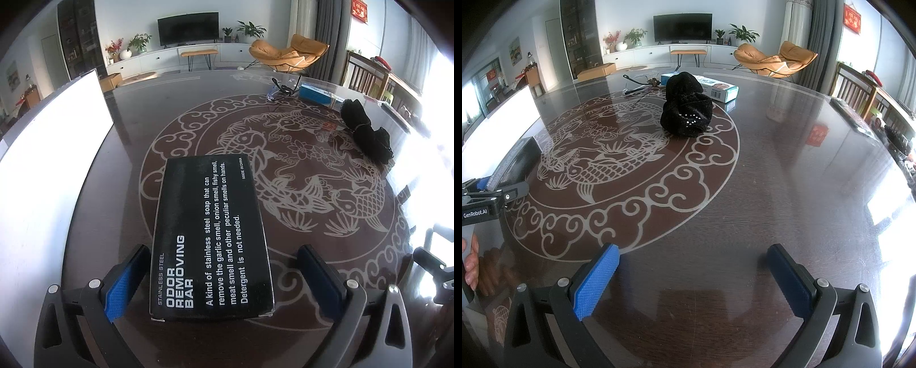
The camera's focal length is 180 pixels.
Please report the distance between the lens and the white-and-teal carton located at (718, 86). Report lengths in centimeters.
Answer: about 23.7 centimeters
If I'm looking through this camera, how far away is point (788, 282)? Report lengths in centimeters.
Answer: about 7.5 centimeters
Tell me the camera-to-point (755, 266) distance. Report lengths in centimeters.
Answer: about 10.8 centimeters
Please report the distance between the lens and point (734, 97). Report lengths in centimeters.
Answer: about 25.7 centimeters
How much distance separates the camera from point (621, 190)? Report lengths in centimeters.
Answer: about 14.6 centimeters
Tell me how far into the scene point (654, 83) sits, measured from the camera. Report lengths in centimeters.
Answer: about 29.6 centimeters
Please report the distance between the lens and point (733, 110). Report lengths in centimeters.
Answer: about 23.5 centimeters
